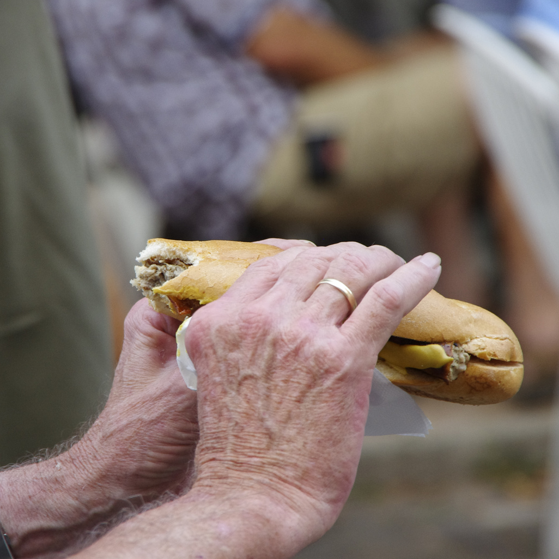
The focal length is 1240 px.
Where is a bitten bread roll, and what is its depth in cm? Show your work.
Location: (406, 358)
Edge pixels: (139, 257), (523, 374)
Span in pixels = sqrt((523 - 139)^2 + (374 - 257)^2) = 401 px
True span: about 19.5 cm
Depth = focal length * true span / span in pixels = 1240 * 19.5 / 401 = 60.3 cm
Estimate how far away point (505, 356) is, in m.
0.60
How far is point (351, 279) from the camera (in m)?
0.56
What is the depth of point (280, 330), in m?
0.55
